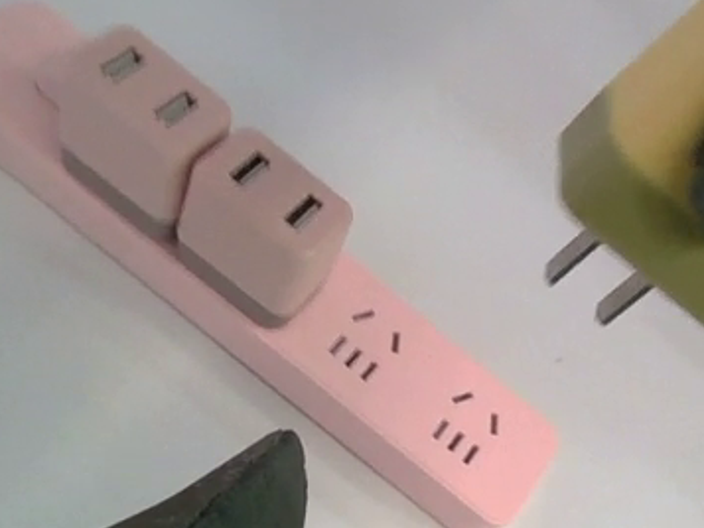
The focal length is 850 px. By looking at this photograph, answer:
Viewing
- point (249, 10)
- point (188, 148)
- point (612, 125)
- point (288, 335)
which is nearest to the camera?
point (612, 125)

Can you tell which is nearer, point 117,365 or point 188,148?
point 188,148

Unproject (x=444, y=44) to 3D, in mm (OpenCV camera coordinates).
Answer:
(44, -101, 400)

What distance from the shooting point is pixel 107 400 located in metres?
0.27

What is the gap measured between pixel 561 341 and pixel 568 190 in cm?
21.7

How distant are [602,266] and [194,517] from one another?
0.938 ft

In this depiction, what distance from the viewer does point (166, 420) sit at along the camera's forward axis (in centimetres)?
27.5

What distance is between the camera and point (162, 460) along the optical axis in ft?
0.88

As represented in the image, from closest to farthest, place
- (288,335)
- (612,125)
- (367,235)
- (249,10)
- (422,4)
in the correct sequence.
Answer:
(612,125) < (288,335) < (367,235) < (249,10) < (422,4)

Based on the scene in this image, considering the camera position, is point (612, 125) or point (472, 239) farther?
point (472, 239)

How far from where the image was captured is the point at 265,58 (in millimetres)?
363

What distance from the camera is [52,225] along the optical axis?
11.78 inches

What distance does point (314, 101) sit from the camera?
359mm

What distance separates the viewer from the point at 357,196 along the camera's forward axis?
0.34m

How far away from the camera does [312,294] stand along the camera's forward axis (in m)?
0.26

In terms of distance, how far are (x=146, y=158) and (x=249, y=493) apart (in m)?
0.14

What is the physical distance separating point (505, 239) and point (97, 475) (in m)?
0.18

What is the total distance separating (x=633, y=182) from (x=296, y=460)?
7.2 cm

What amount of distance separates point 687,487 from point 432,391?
12.3cm

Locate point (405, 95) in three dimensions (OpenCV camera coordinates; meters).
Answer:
(0.024, -0.072, 0.376)

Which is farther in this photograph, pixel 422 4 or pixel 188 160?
pixel 422 4

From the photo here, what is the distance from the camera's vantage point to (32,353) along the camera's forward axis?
0.28 metres

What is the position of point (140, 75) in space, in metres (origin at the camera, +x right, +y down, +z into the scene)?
(-0.054, -0.049, 0.246)
